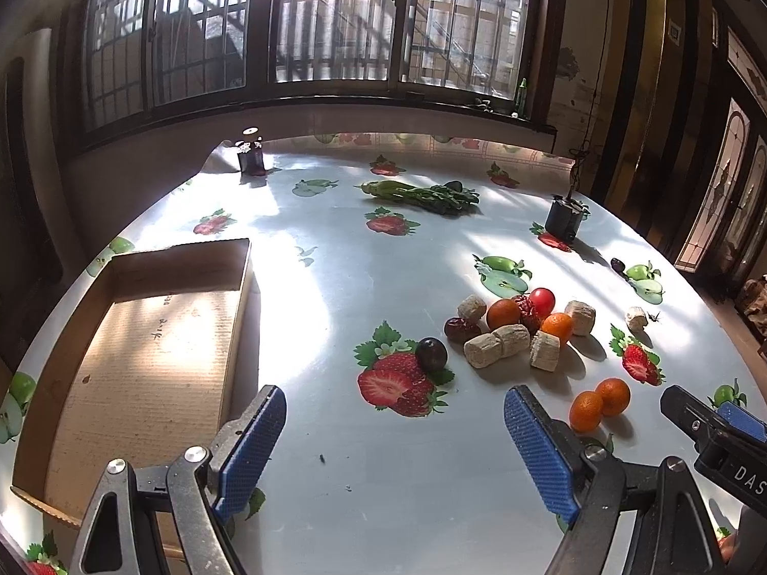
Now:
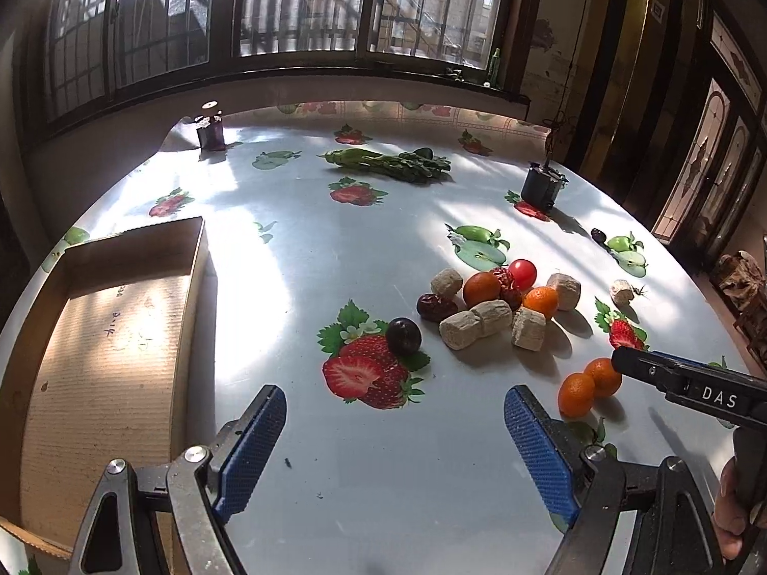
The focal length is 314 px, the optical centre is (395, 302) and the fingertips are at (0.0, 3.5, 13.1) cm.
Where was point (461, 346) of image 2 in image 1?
[483, 364]
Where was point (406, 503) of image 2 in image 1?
[424, 501]
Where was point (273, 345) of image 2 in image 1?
[313, 357]
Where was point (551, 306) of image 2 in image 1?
[566, 331]
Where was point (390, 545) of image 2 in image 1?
[405, 538]
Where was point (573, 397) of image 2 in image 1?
[583, 413]
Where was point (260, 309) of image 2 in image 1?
[301, 325]
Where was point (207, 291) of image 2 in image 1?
[252, 306]
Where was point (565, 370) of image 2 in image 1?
[578, 389]
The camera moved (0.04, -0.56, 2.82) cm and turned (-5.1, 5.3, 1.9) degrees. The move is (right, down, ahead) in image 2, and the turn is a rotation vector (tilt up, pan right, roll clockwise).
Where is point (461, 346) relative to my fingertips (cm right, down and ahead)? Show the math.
In image 1: (483, 364)
Lens distortion: too large to triangulate
Depth ≈ 22.7 cm
Right of the camera ≈ 4.9 cm
Down from the camera ≈ 3.3 cm
From the fingertips = (right, down, depth) - fingertips = (4.9, 3.3, 22.7) - (0.0, 3.5, 13.1) = (4.9, -0.2, 9.6) cm
Between the fingers? no
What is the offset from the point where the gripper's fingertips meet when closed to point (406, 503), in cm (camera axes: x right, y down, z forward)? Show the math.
In image 1: (424, 501)
Lens distortion: large, but it has little effect on this depth
Without the rotation = (424, 501) rotated by (5.1, -5.3, -1.9) degrees = (400, 462)
Parallax in y = 462 - 503 = -41 px
Pixels from centre = 462 - 302 = 160 px
Depth = (focal length * move down - pixels from centre * move ahead) / parallax = (314 * (-0.56) - 160 * 2.82) / (-41) = (-175.84 - 451.2) / (-41) = -627.04 / (-41) = 15.3 cm
Right of the camera ≈ 0.6 cm
Down from the camera ≈ 11.6 cm
From the fingertips = (right, down, depth) - fingertips = (0.6, 11.6, 15.3) - (0.0, 3.5, 13.1) = (0.6, 8.1, 2.2) cm
Between the fingers? no
